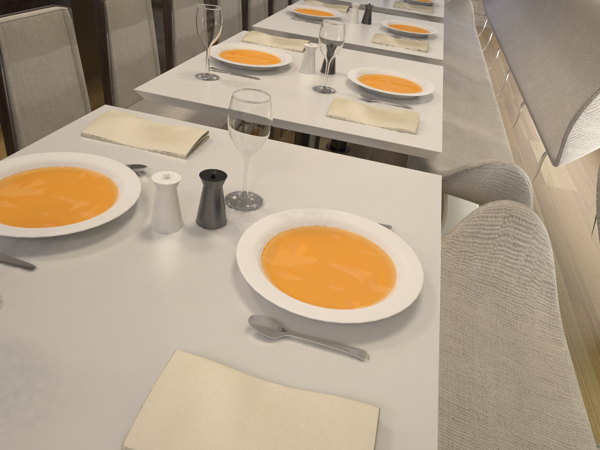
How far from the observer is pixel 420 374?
0.73 m

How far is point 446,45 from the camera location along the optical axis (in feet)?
13.0

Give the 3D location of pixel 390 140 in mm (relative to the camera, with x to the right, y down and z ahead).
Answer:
(257, -178, 1471)

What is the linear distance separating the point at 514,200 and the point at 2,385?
1.55 metres

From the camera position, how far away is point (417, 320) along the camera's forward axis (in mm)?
826

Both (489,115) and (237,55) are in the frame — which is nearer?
(237,55)

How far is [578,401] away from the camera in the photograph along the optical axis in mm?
1146

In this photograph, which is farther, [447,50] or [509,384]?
[447,50]

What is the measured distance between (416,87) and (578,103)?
74cm

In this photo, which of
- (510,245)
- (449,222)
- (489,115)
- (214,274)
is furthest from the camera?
(489,115)

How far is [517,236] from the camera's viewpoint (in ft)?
4.48

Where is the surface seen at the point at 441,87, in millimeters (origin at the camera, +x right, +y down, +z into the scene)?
(547, -449, 2008)

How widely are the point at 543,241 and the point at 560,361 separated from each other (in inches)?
12.0

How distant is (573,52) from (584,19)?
6.1 inches

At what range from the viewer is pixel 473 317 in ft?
4.18

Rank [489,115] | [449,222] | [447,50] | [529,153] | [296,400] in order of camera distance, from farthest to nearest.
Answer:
[447,50] → [529,153] → [489,115] → [449,222] → [296,400]

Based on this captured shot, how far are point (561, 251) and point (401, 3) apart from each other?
6.74 ft

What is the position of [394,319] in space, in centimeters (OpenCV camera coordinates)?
(15, 18, 82)

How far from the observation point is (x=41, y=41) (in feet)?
5.53

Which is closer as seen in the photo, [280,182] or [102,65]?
[280,182]

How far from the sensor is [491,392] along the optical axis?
1089 mm

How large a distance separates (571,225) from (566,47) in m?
0.93

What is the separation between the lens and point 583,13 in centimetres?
249
